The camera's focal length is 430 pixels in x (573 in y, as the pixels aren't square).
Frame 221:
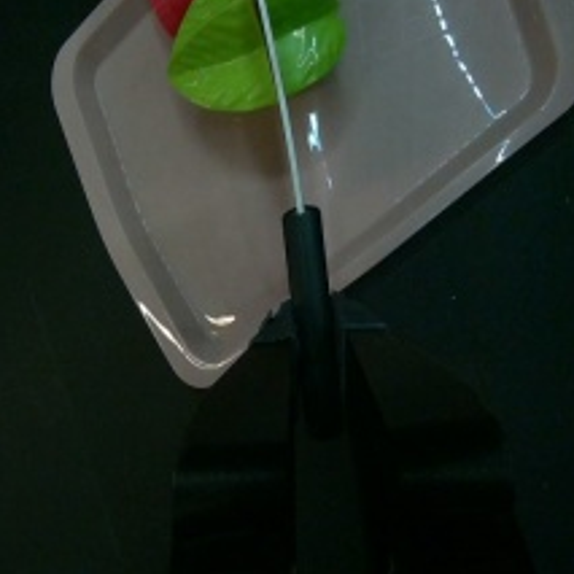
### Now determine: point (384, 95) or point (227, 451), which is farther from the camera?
point (384, 95)

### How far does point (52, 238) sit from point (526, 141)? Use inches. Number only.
9.4

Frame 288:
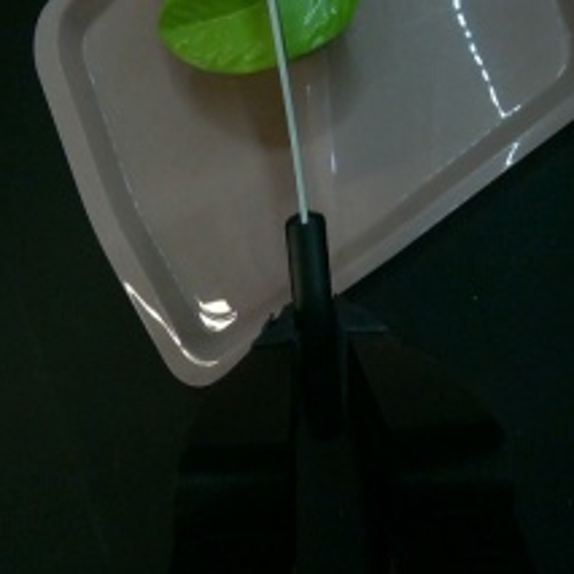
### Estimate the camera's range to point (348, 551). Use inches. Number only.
7.9

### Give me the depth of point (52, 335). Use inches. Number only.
8.4

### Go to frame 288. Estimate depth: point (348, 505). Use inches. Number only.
7.8

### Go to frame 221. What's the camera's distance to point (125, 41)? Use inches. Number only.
8.4

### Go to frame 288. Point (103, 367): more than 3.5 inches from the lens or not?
Yes.

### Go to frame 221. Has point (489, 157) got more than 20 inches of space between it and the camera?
No.

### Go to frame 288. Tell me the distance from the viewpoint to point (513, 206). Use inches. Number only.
6.9

